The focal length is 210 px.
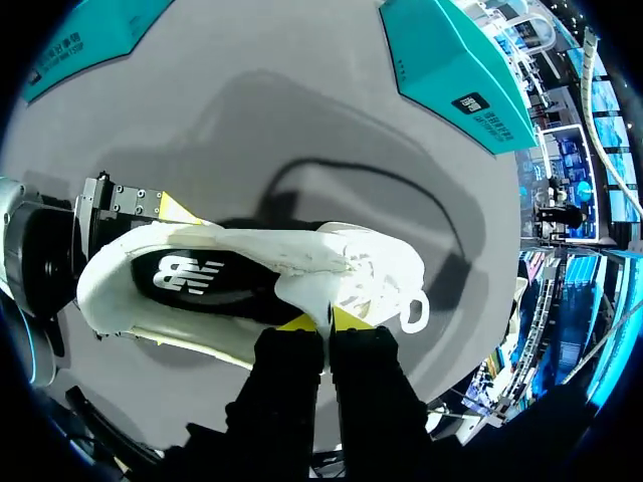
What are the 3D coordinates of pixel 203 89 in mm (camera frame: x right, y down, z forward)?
(-132, -153, 165)

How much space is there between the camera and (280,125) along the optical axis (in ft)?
0.662

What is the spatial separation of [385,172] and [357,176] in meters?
0.044

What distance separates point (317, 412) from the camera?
222mm

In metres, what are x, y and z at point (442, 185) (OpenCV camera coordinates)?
(0.188, -0.074, 0.302)

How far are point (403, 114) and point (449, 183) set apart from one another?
138 millimetres

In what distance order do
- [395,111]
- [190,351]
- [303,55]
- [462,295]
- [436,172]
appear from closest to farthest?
[190,351] < [303,55] < [395,111] < [436,172] < [462,295]

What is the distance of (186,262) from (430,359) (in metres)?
0.408

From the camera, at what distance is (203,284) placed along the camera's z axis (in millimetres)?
144

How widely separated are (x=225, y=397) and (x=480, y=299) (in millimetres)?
514

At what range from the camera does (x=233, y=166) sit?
0.185m

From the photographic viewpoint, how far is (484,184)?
0.370 m

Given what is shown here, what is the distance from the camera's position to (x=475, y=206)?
1.145 ft

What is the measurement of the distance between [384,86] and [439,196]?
0.189 m

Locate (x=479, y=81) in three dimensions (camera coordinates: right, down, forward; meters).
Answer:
(0.216, -0.210, 0.183)

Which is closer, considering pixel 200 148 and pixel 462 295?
pixel 200 148

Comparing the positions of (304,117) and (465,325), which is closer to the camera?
(304,117)

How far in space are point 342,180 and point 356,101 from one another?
0.113 meters

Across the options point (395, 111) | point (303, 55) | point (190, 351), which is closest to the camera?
point (190, 351)

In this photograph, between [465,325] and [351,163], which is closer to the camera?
[351,163]

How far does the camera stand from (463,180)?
1.084ft

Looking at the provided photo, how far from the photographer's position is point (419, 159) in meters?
0.280

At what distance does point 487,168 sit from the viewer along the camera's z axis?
0.382 meters
